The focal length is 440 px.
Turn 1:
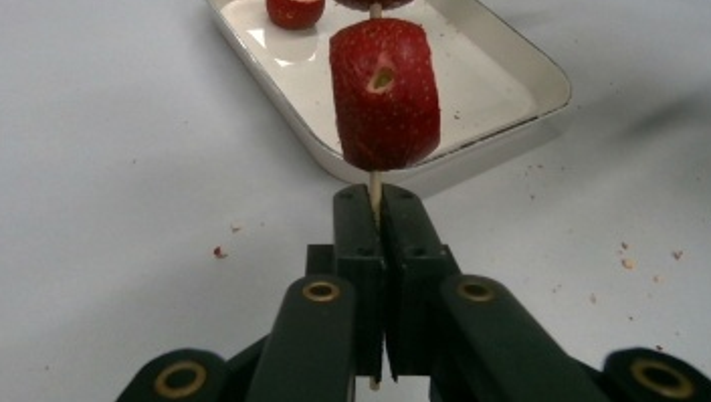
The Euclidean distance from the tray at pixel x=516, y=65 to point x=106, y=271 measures 22.3 cm.
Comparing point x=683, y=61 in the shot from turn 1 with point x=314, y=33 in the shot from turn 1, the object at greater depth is point x=683, y=61 in the shot from turn 1.
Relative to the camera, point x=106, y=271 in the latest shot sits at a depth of 12.7 cm.
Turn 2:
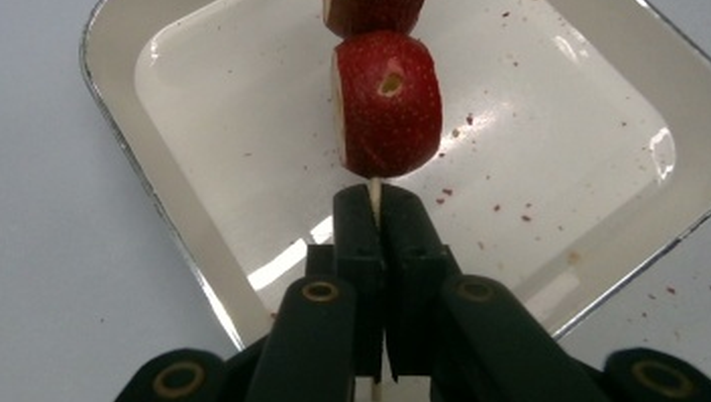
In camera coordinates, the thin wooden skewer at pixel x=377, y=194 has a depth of 9.6 cm.
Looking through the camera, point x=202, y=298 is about 11.8 cm away.
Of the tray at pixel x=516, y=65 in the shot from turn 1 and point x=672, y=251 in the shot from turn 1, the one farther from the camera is the tray at pixel x=516, y=65 in the shot from turn 1.
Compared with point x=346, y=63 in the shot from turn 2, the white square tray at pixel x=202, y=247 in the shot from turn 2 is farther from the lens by 2.8 cm.
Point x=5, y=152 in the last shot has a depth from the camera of 12.7 cm.
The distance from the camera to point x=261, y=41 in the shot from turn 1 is 20.9 cm.
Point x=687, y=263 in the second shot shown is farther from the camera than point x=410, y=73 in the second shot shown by 4.9 cm.
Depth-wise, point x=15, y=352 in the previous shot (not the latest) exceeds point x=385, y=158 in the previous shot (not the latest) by 2.2 cm.
